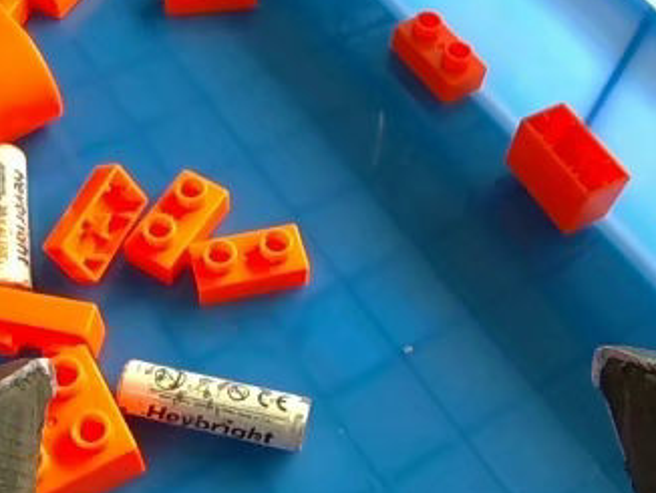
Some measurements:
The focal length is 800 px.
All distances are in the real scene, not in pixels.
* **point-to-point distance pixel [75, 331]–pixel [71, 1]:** 134 millimetres
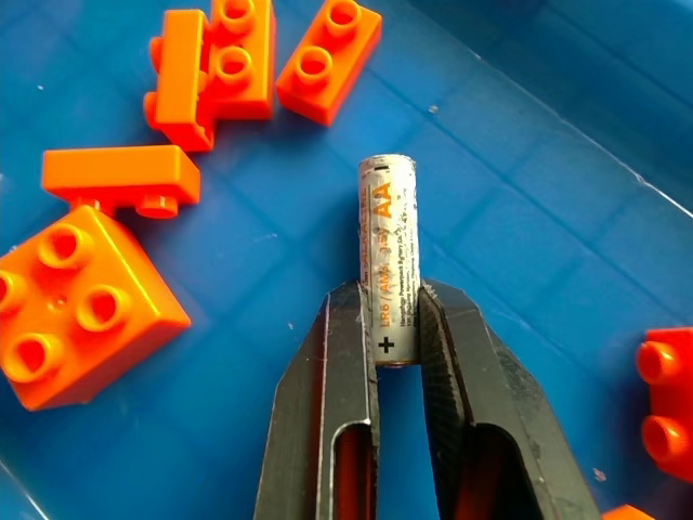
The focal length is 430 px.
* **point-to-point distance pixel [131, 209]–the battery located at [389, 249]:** 69 millimetres
